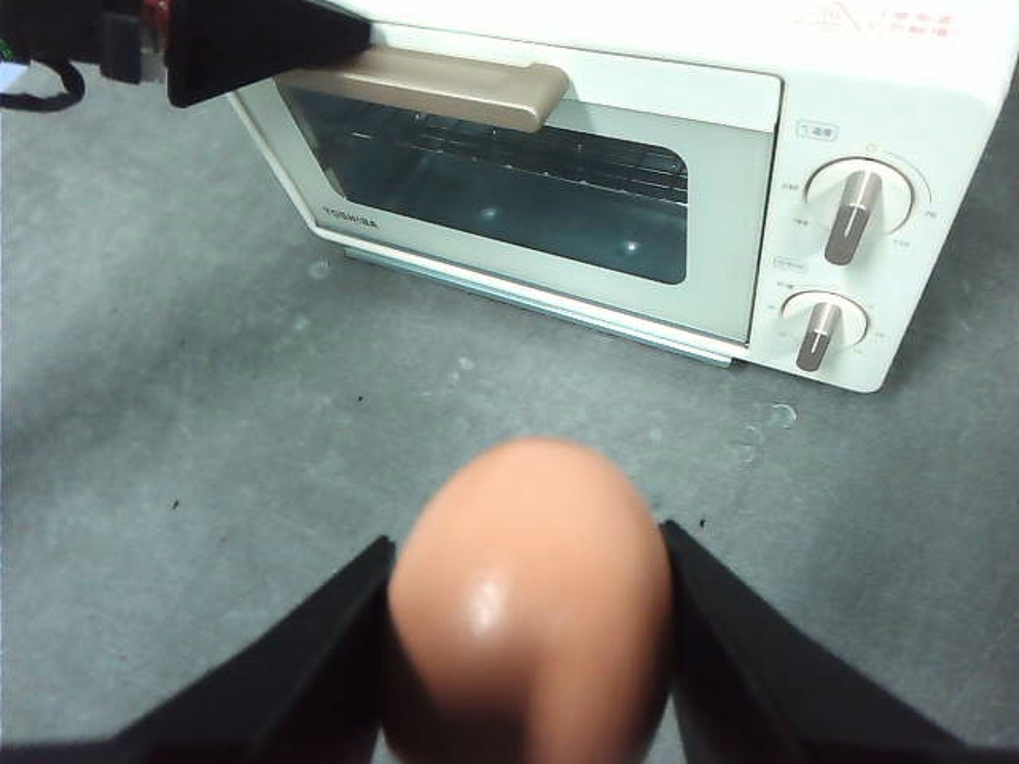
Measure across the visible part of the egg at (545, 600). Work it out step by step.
Real size ≈ 3.8 cm
Edges: (389, 600), (671, 600)
Size in pixels = 671 - 389 = 282 px
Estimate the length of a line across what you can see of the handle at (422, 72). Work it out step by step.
Real size ≈ 2.5 cm
Edges: (418, 109), (425, 52)
Size in pixels = √((425 - 418)² + (109 - 52)²) = 57 px
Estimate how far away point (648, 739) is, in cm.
9.2
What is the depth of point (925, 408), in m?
0.38
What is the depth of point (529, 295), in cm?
42.9
